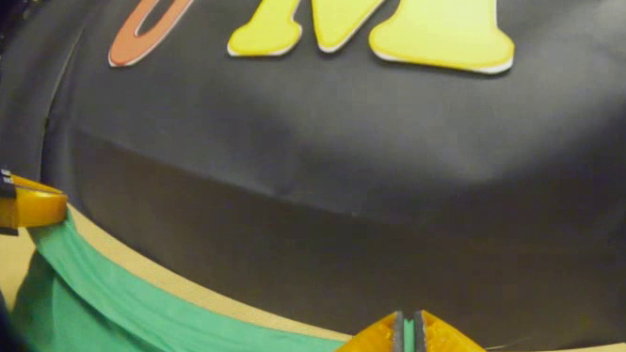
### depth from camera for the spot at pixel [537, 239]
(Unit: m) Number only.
0.208

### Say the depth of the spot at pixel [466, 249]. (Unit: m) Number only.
0.236

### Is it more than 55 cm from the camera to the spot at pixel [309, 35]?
No.

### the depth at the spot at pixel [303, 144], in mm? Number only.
286

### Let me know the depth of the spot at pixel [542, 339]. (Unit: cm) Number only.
22.4

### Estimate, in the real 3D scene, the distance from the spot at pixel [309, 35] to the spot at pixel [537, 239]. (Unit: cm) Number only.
33.5

